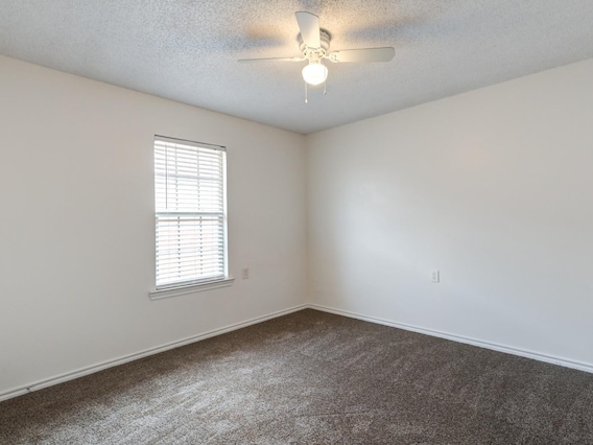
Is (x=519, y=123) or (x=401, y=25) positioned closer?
(x=401, y=25)

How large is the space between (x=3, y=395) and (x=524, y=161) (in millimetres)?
4551

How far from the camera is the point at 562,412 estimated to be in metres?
2.10

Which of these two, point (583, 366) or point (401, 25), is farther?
point (583, 366)

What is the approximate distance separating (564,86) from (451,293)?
2.10 m

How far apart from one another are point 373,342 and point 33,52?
3.77 m

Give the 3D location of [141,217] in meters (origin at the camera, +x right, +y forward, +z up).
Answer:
(-1.46, 3.23, 0.04)

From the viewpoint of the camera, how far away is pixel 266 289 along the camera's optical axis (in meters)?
4.35

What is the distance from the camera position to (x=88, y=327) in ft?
9.52

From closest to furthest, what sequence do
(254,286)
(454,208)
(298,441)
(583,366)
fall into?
(298,441), (583,366), (454,208), (254,286)

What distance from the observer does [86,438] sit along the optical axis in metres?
2.03

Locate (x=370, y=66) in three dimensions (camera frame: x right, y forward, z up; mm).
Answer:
(602, 2702, 1271)

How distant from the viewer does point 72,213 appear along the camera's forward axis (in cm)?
283

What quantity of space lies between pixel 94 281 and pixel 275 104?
241 cm

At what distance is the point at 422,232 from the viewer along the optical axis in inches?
144

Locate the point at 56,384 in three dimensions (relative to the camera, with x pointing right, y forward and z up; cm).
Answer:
(-187, 270, -127)

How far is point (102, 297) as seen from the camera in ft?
9.80

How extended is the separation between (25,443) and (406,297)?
337 centimetres

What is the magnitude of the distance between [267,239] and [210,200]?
950mm

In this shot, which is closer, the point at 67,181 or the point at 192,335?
the point at 67,181

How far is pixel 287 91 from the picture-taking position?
322cm

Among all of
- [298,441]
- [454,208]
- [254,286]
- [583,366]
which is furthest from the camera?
[254,286]

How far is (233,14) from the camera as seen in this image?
205cm
